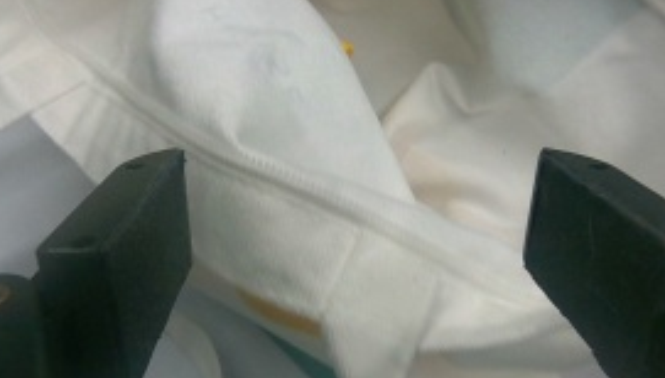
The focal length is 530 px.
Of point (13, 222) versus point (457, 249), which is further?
point (13, 222)

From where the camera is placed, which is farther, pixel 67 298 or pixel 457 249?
pixel 457 249

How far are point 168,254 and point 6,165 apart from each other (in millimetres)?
240

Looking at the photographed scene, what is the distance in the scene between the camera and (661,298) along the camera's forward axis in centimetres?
7.6

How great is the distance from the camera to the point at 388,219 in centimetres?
13.4

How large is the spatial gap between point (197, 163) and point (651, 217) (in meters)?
0.110

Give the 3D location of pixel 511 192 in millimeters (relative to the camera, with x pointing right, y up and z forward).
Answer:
(85, -2, 254)

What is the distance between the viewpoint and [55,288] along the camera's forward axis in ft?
0.239

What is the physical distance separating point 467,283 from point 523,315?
17mm

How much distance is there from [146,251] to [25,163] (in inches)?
9.59

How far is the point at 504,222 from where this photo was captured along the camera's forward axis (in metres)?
0.250

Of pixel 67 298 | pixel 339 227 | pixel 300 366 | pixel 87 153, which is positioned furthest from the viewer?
pixel 300 366

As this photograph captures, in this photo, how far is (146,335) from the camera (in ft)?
0.276

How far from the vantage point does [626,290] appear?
8.2 cm

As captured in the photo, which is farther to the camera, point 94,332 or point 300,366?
point 300,366

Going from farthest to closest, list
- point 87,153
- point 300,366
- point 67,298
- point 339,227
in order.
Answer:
point 300,366 > point 87,153 > point 339,227 > point 67,298

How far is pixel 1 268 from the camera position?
0.250 metres

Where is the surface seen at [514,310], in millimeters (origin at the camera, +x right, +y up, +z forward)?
(46, -31, 136)

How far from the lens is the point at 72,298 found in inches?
2.88

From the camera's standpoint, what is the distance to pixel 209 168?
0.146 m

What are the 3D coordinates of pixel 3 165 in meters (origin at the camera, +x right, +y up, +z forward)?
(-0.178, 0.013, 0.282)

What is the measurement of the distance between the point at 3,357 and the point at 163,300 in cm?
3.3
